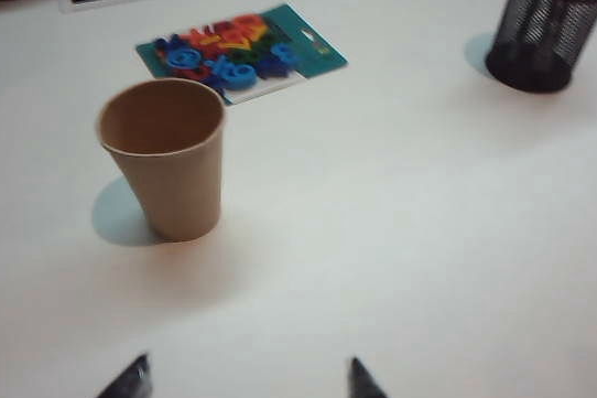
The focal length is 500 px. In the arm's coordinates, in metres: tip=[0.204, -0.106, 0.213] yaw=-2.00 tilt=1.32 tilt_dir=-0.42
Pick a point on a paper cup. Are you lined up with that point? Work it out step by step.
Paper cup: pixel (167, 170)
Going straight down, the gripper lands: below the picture
Offset right in the picture ≈ -0.069 m
Offset up in the picture ≈ 0.168 m
Picture right, in the arm's axes = (cos(yaw), sin(yaw)) = (cos(-2.00), sin(-2.00)) = (-0.416, -0.909)
Picture up, in the arm's axes = (-sin(yaw), cos(yaw)) = (0.909, -0.416)
Move = offset right × picture right + offset up × picture up = -0.069 × (-0.416, -0.909) + 0.168 × (0.909, -0.416) = (0.181, -0.007) m
Target = tip + move = (0.204, -0.106) + (0.181, -0.007) = (0.385, -0.113) m
Distance to move = √(0.181² + (-0.007)²) = 0.181 m
Lined up (within 0.02 m)? 0.181 ≥ 0.02, so no
